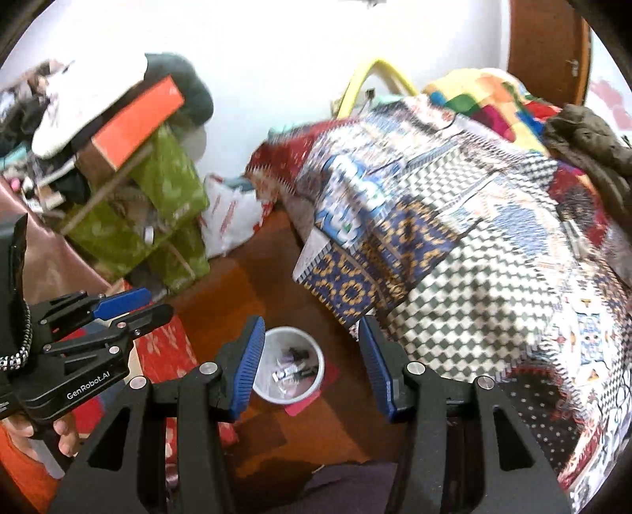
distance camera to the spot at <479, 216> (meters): 0.32
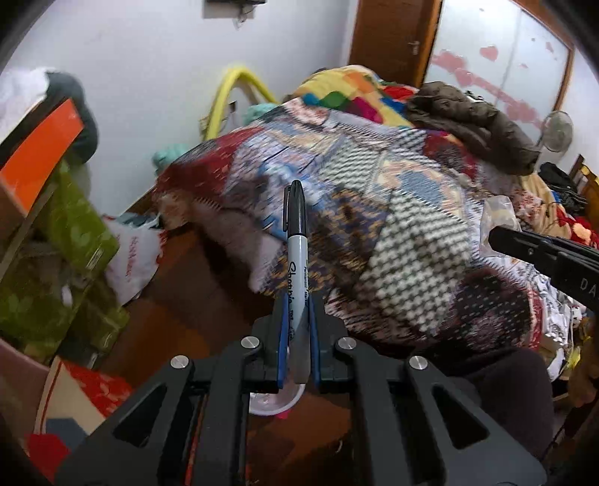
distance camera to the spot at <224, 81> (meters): 1.00
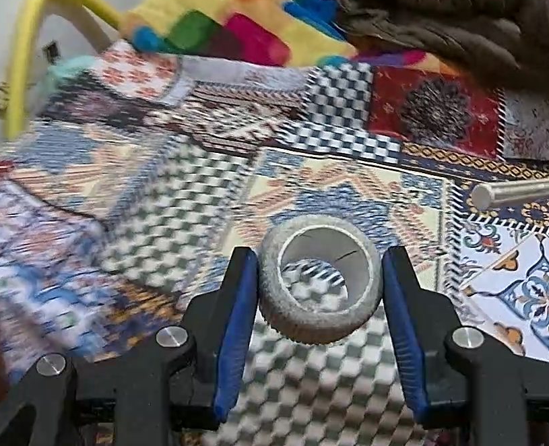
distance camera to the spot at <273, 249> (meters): 0.12
